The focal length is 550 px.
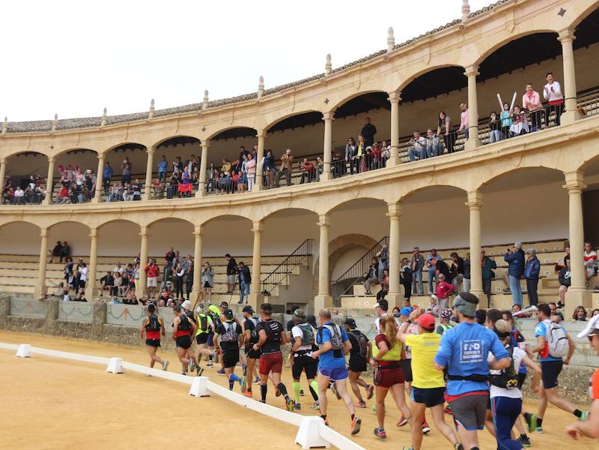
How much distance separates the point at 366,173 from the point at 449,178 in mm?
3272

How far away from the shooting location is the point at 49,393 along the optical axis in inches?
401

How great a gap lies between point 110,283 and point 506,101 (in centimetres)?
1919

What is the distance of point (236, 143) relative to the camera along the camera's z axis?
28.9 metres

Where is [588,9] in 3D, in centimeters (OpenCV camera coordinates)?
(718, -534, 1335)

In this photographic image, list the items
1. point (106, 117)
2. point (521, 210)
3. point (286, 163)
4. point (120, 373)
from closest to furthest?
point (120, 373)
point (521, 210)
point (286, 163)
point (106, 117)

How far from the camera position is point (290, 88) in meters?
22.1

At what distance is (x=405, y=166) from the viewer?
57.3ft

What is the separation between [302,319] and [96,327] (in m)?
14.4

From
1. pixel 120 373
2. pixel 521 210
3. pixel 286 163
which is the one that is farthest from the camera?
pixel 286 163

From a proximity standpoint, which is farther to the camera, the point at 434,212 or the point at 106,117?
the point at 106,117

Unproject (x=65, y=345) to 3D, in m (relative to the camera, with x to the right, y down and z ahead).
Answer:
(-8.59, 4.41, 20.25)

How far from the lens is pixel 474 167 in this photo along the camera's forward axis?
51.3ft

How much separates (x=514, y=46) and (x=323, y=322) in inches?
512

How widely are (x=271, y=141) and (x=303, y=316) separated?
19.2 m

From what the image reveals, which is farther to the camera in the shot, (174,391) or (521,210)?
(521,210)

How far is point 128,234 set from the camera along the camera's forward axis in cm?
3064

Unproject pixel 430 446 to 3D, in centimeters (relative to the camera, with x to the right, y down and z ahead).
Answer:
(176, 297, 727)

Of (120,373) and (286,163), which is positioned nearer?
(120,373)

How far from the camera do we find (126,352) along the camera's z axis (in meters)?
19.1

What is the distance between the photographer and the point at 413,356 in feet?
20.0

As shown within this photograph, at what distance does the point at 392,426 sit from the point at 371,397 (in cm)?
223

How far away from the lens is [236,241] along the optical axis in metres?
27.9
